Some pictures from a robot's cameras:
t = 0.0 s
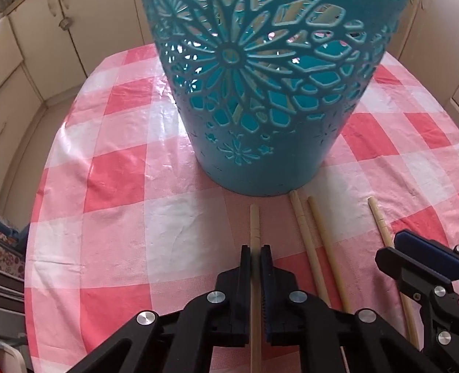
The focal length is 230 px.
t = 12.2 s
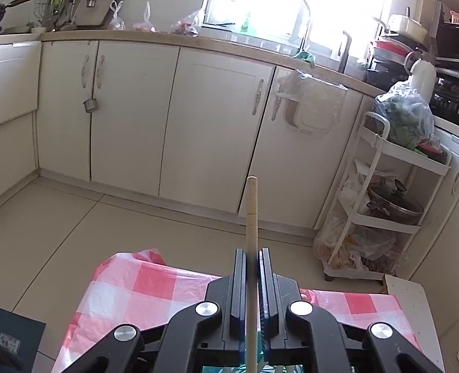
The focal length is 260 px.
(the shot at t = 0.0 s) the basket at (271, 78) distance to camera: 6.9 cm
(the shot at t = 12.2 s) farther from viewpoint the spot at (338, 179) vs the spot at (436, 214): the spot at (338, 179)
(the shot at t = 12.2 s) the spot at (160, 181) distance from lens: 115.6 cm
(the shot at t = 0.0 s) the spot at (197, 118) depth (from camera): 10.3 cm
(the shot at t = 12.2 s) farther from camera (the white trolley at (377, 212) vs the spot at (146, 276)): the white trolley at (377, 212)
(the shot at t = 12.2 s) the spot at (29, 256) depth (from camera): 76.7 cm
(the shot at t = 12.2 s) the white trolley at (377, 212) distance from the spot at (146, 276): 85.0 cm
